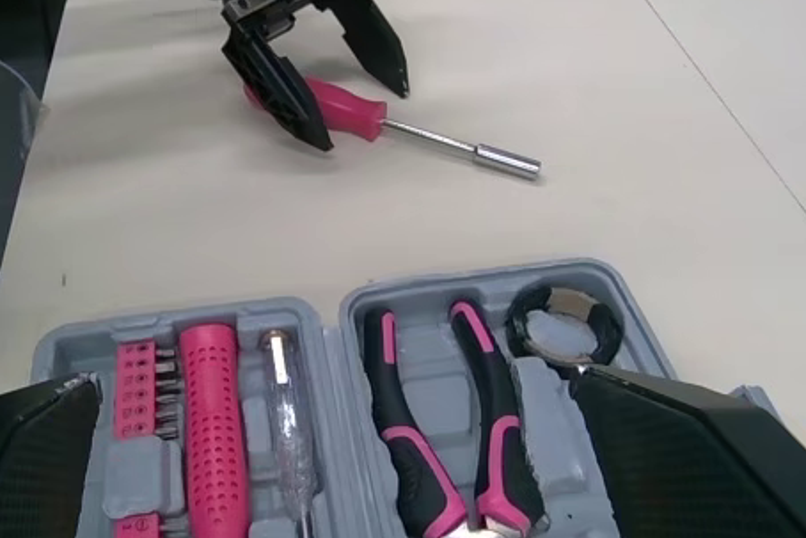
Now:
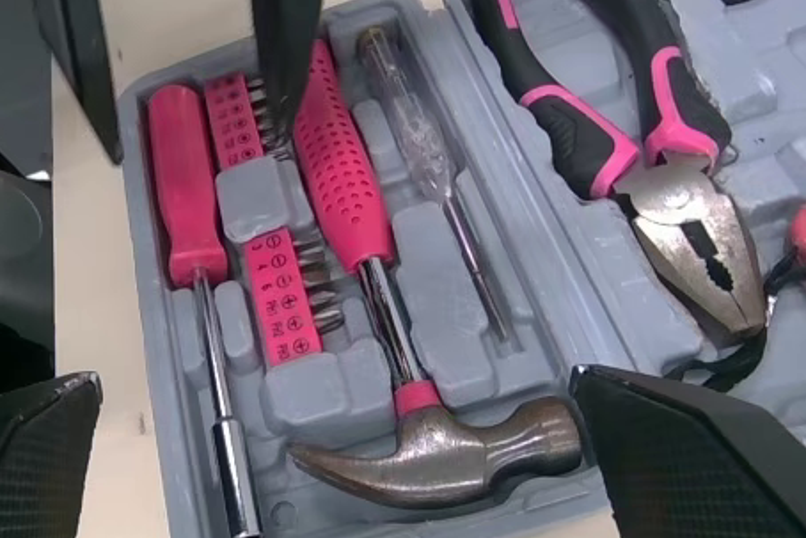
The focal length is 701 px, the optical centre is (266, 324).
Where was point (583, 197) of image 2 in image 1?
out of view
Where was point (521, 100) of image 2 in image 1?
[382, 433]
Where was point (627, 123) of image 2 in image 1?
[469, 469]
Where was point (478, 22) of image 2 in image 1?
[364, 346]
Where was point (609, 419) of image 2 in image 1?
on the gripper
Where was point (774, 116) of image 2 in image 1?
[584, 496]
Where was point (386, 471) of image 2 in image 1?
out of view
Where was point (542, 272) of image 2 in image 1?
out of view
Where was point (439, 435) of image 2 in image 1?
out of view
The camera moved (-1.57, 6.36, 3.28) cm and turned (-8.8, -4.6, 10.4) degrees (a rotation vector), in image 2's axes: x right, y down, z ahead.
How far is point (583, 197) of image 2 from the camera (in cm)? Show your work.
In image 1: out of view, so can't triangulate
Estimated depth ≈ 21.0 cm
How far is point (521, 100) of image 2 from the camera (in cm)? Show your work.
In image 1: (382, 433)
Lens distortion: small
With the camera's turn undone = (382, 433) rotated by (8.8, 4.6, -10.4) degrees = (447, 298)
Shift in y = 298 - 100 = 198 px
Pixels from centre = 298 - 324 = -26 px
Depth = (focal length · move down - pixels from centre · move ahead) / shift = (701 · 6.36 - (-26) · 3.28) / 198 = (4458.36 - (-85.28)) / 198 = 4543.64 / 198 = 22.9 cm
